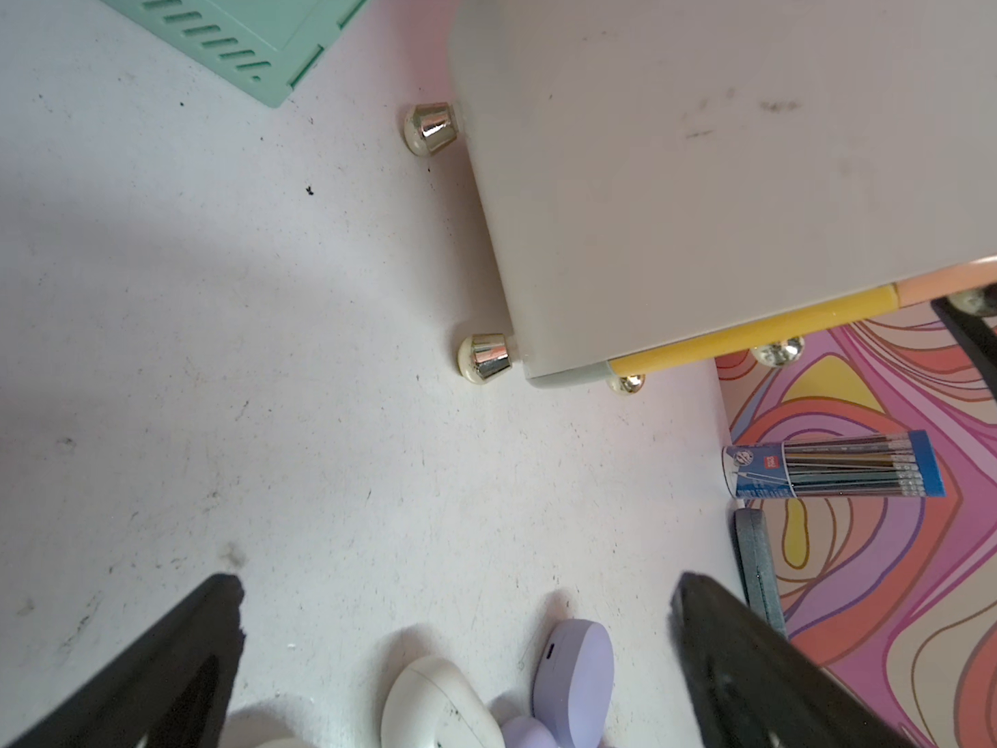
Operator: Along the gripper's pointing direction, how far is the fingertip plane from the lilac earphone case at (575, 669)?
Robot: 3.0 in.
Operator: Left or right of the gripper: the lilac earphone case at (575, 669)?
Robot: Right.
